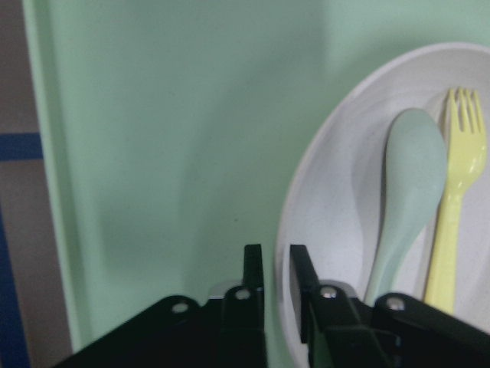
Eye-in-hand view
How should the jaws travel relative to themselves to get to the plate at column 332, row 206? Report lengths in mm. Leave out the unit. Count right and down and forward as positive.
=> [27, -24, 18]
How should the jaws travel relative to themselves to get to the fork? Report lengths in mm. Leave out the unit. Positive means right and down and forward.
=> [100, -46, 39]
